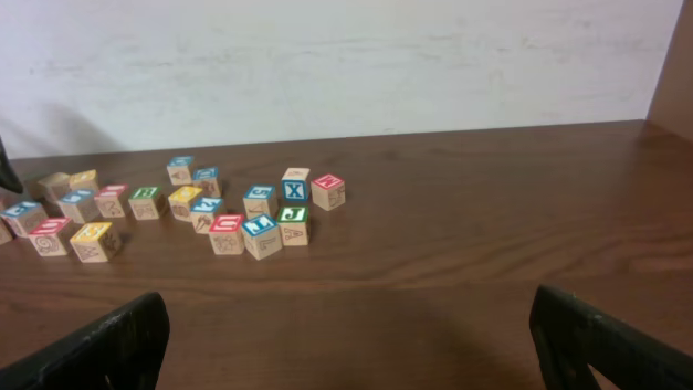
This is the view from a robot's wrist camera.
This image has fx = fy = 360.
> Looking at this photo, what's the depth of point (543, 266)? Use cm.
33.3 cm
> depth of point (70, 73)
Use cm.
54.4 cm
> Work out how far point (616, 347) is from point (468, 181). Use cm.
41.9 cm
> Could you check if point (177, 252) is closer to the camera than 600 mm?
Yes
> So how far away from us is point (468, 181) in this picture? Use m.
0.470 m
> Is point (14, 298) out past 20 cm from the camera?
Yes
